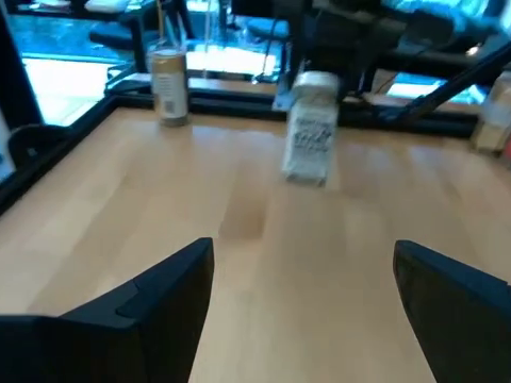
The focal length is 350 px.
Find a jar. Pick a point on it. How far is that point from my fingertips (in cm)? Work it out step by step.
Where the fingertips would meet: pixel (296, 255), depth: about 11.0 cm
Jar: pixel (309, 138), depth: about 31.3 cm
Forward = object depth - fingertip depth = 31.3 - 11.0 = 20.3 cm
Right of the fingertips: about 3.1 cm
Down from the fingertips: about -7.0 cm
Distance = sqrt(forward^2 + right^2 + down^2) = sqrt(20.3^2 + 3.1^2 + (-7.0)^2) = 21.7 cm
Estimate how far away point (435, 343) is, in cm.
8.3
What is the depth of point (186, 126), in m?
0.568
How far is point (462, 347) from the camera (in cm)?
7.3
